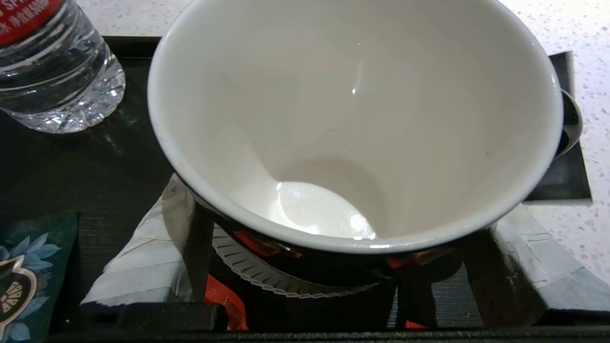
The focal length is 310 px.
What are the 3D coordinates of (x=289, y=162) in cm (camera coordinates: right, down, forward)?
(-0.9, -0.6, 16.3)

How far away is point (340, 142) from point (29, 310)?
16.7 centimetres

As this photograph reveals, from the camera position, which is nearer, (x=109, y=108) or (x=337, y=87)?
(x=337, y=87)

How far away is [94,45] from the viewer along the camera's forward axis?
187mm

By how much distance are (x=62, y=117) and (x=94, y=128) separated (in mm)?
18

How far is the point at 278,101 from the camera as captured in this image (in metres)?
0.14

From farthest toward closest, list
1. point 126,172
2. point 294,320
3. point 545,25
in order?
point 545,25 → point 126,172 → point 294,320

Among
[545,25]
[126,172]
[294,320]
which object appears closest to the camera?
[294,320]

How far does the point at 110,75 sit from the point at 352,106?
16.4 cm

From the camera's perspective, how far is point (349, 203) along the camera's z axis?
0.16 metres

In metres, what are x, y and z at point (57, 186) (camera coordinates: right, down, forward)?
(-0.147, 0.008, 0.180)

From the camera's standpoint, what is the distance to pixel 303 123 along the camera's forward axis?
0.513ft

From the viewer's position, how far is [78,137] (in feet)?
0.64

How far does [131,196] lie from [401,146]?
0.501 feet

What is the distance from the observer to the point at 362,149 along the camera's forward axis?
0.524 feet

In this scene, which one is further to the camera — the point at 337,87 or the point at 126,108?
the point at 126,108

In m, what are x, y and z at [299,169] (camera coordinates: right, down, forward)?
(-0.004, -0.002, 0.164)

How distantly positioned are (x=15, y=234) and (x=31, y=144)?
0.06 meters

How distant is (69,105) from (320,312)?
0.19 meters

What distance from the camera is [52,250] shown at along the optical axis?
159 millimetres

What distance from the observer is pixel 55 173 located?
18.3 cm

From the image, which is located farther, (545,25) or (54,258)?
(545,25)

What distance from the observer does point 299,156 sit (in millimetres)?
164
